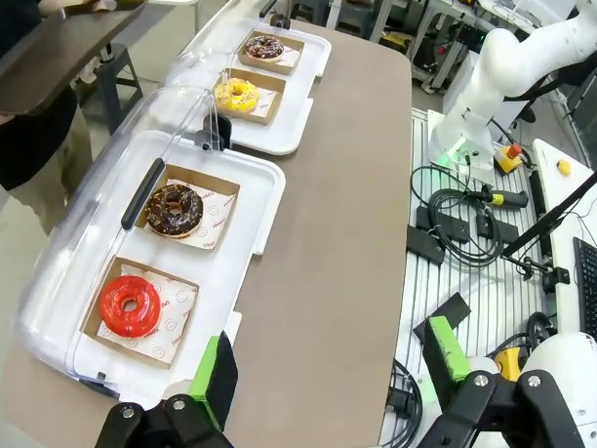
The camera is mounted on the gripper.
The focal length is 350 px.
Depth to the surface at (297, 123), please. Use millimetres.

around 692 mm

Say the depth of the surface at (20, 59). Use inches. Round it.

around 19 in

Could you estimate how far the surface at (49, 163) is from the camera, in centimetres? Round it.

around 78 cm

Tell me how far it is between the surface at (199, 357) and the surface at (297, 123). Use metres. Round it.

around 0.47 m

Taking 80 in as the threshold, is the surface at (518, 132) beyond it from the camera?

yes

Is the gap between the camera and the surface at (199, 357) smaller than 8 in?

no

